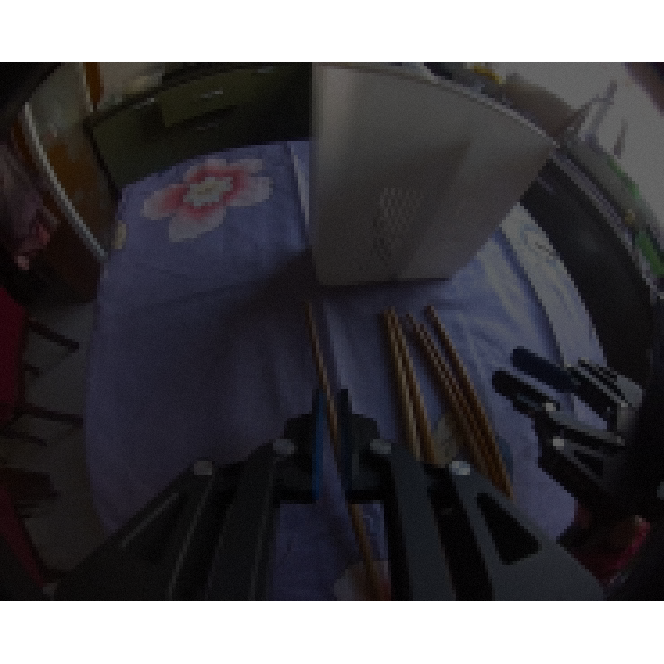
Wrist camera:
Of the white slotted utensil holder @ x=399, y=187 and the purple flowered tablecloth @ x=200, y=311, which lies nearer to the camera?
The white slotted utensil holder.
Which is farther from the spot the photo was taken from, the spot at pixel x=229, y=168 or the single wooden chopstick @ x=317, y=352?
The spot at pixel x=229, y=168.
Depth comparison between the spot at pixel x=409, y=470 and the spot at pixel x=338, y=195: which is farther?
The spot at pixel x=338, y=195.
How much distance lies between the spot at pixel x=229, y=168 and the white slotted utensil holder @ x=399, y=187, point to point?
About 26.7 centimeters.
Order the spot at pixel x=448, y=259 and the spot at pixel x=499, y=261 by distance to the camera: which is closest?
The spot at pixel x=448, y=259.
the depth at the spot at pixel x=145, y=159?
About 89.5 centimeters.
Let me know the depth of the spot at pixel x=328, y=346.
About 17.8 centimeters.
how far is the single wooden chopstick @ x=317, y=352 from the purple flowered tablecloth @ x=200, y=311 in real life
About 9.9 centimeters.
